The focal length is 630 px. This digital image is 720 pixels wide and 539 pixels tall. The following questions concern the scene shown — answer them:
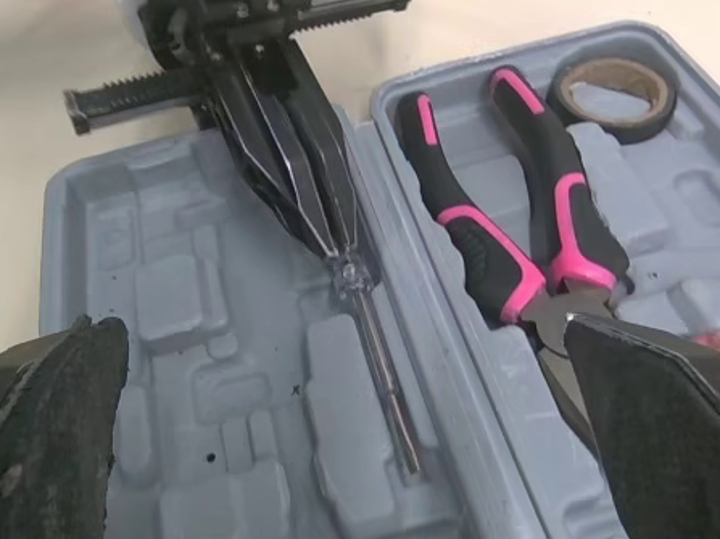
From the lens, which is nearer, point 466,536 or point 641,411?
point 641,411

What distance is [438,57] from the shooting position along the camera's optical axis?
11.74 inches

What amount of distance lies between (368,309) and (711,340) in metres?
0.102

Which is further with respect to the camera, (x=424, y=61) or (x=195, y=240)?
(x=424, y=61)

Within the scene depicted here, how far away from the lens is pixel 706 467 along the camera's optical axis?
7.1 cm

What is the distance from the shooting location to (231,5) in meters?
0.181

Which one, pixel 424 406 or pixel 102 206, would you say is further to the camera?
pixel 102 206

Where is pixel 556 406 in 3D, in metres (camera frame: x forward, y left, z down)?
(0.182, -0.055, 0.039)

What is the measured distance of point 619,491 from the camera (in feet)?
0.294

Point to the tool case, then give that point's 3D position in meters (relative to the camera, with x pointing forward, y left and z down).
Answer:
(192,446), at (0.191, 0.052, 0.055)

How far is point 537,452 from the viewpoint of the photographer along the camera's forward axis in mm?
177

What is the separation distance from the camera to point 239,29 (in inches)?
7.47

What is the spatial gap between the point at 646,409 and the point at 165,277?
0.167 meters

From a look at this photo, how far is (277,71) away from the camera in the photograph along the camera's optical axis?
0.671ft

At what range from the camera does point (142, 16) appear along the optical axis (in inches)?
8.07

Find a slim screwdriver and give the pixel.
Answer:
(382, 367)

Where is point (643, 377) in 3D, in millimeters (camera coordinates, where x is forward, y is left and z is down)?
(83, -36, 14)

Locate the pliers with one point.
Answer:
(472, 227)

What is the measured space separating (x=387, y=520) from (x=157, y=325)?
9.5cm

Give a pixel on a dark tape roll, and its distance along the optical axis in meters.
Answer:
(561,82), 0.262 meters
